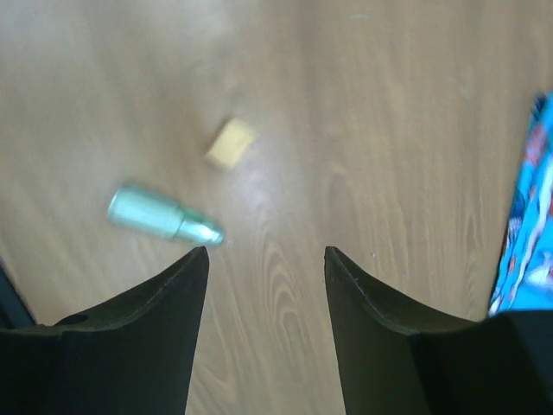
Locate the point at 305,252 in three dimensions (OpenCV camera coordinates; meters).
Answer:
(0.024, 0.038, 0.303)

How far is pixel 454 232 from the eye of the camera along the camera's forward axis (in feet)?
1.14

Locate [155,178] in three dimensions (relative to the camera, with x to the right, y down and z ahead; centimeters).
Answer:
(-8.9, -2.2, 24.6)

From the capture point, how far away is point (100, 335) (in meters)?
0.06

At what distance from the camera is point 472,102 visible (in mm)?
304

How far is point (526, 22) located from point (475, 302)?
11.35 inches

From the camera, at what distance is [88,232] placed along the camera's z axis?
244 millimetres

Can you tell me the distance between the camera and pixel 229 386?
0.33 metres

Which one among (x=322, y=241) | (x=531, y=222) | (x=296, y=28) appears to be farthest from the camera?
(x=531, y=222)

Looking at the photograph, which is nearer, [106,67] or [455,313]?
[106,67]

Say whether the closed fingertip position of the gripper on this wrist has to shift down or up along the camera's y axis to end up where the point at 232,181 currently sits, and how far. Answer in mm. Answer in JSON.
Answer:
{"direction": "up", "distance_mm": 41}

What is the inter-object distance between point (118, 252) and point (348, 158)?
0.648 feet

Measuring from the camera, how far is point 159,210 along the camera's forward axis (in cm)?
24.3

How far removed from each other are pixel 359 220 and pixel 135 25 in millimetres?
228

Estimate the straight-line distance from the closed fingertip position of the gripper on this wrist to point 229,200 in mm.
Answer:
126

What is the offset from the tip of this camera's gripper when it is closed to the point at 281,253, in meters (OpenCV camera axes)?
(0.008, 0.019, 0.147)

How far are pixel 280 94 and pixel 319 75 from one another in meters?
0.03

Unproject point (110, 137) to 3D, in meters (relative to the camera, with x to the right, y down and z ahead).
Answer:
(-0.115, -0.049, 0.229)

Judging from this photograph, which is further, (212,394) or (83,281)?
(212,394)

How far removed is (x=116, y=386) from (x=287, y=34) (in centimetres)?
24.1

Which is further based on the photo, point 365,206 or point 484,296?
point 484,296

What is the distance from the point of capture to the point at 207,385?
1.042ft

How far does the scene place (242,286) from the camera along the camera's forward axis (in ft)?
0.97

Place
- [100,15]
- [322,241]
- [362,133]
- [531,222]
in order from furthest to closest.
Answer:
[531,222]
[322,241]
[362,133]
[100,15]

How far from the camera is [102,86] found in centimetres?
21.9

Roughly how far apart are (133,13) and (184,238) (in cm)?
15.4

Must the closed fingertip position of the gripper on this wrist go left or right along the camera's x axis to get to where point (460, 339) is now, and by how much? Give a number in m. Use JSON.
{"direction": "right", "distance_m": 0.029}
